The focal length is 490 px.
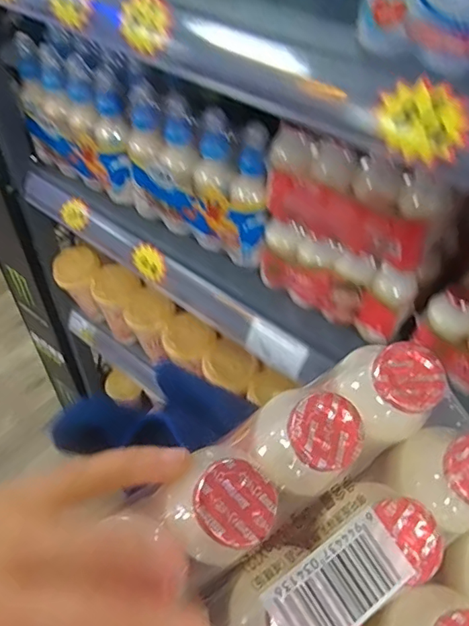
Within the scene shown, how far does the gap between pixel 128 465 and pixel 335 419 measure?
7.8cm

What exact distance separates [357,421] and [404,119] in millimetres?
220

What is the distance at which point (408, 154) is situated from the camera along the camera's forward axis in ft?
1.055

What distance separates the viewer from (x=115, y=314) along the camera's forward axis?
2.712 ft

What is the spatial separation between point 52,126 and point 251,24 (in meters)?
0.369

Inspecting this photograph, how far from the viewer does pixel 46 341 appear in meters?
1.116

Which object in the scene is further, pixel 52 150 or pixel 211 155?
pixel 52 150

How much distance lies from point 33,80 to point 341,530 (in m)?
0.702

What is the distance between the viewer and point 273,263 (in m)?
0.561

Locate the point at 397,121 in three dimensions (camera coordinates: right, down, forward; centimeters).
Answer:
(10.3, -12.0, 32.1)

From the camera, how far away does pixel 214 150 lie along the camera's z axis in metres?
0.534

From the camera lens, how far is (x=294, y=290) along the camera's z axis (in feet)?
1.802

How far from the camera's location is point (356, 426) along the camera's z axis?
0.589 feet

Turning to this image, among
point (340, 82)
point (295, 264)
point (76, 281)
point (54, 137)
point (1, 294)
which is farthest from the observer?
point (1, 294)

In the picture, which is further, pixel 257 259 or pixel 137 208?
pixel 137 208

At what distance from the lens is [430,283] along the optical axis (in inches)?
19.88

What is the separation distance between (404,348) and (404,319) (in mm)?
321

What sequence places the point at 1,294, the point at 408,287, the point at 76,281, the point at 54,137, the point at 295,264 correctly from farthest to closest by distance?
the point at 1,294 → the point at 76,281 → the point at 54,137 → the point at 295,264 → the point at 408,287

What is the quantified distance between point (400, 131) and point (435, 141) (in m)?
0.025

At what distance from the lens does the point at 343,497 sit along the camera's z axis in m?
0.168

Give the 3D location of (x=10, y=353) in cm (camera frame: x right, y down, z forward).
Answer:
(-85.6, 15.5, 184.7)

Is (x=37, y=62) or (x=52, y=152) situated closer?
(x=37, y=62)

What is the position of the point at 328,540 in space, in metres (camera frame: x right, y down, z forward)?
(0.031, 0.076, 0.161)
